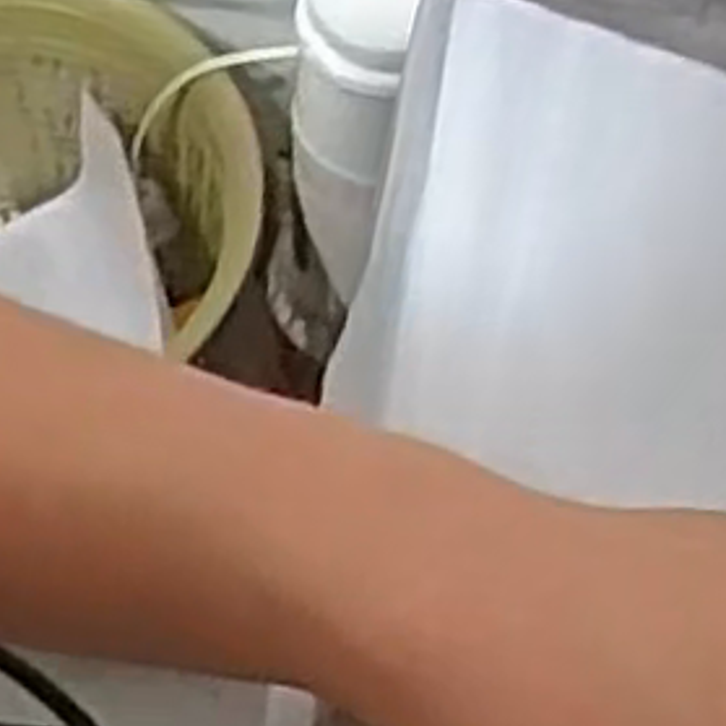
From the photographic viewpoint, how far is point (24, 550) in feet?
0.982

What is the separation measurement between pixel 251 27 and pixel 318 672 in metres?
0.651

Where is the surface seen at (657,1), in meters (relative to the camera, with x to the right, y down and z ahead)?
(0.063, -0.078, 0.371)

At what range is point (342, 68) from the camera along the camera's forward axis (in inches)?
29.42

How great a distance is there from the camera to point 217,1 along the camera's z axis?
888 mm

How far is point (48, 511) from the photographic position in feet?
0.969

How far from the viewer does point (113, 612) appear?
11.85 inches

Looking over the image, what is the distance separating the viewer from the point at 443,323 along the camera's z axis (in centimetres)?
34.5

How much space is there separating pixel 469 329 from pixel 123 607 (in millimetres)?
90

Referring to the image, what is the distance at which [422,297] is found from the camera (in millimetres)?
348

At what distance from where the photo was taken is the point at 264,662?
0.296m

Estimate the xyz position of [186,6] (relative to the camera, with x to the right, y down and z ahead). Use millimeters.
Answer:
(-90, -182, 897)

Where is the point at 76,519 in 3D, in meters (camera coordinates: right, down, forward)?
(-0.047, 0.026, 0.294)

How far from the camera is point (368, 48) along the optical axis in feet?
2.406
